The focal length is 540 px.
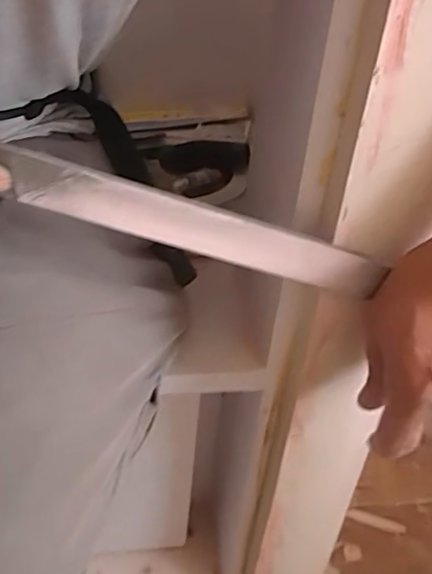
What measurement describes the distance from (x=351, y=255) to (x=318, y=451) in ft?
0.664

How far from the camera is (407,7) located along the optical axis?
25.4cm

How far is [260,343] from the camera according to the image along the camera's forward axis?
43.0cm

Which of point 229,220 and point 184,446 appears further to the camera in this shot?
point 184,446

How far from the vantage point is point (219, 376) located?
435 mm

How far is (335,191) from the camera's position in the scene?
0.322 m

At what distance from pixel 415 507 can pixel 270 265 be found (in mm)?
649

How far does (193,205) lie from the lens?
0.296m

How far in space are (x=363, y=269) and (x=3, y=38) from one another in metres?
0.247

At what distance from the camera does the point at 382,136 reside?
0.296m

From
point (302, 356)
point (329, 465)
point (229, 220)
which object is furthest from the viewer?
point (329, 465)

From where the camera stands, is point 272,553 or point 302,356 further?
point 272,553

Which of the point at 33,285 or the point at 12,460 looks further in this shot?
the point at 33,285

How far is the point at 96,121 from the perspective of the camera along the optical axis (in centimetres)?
41.8

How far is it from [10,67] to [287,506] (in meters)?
0.421

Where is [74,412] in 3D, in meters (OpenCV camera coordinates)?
(-0.077, 0.067, 0.297)

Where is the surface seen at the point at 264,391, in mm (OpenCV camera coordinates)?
(36, 79, 437)

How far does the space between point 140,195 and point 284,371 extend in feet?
0.626

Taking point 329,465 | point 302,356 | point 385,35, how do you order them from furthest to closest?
1. point 329,465
2. point 302,356
3. point 385,35

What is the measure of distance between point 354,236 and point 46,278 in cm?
18.8

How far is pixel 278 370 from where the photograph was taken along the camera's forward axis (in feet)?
1.364

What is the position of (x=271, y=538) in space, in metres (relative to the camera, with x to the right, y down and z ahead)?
(0.047, 0.222, 0.524)

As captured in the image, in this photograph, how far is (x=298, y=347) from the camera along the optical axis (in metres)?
0.393
